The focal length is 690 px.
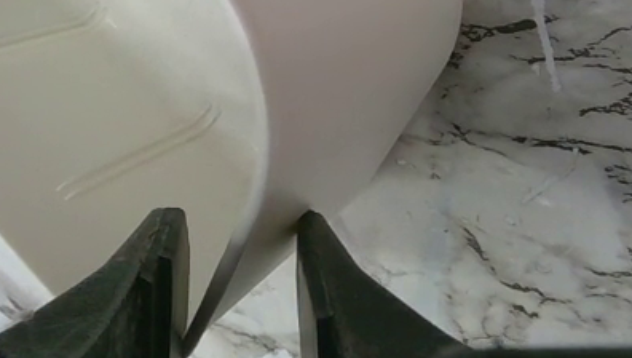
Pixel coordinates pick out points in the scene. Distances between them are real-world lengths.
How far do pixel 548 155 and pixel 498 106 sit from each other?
16 mm

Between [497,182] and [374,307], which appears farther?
[497,182]

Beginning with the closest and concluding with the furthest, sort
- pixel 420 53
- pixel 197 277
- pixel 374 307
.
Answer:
1. pixel 374 307
2. pixel 420 53
3. pixel 197 277

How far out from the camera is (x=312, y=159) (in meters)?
0.122

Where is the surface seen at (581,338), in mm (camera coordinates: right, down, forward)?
(65, 39, 177)

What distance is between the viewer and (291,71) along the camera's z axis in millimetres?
103

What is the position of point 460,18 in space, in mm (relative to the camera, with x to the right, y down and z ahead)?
(33, -37, 159)

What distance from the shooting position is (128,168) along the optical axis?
18.5 cm

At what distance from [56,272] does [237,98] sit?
7.4cm

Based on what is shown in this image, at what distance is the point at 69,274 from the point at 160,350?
7.0 cm

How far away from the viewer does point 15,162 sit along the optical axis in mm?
171

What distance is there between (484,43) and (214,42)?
81 mm

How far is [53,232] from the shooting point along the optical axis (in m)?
0.164

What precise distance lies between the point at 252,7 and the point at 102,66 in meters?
0.124

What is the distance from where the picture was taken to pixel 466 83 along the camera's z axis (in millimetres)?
166

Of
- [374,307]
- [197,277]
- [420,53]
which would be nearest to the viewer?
[374,307]

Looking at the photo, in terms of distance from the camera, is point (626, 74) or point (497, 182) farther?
point (497, 182)

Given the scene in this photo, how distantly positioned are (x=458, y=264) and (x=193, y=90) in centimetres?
9.3

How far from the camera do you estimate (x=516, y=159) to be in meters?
0.167

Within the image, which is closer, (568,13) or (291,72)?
(291,72)

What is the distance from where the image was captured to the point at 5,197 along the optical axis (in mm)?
165

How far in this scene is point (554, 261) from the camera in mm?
172

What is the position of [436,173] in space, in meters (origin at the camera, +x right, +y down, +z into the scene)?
(0.031, -0.002, 0.182)
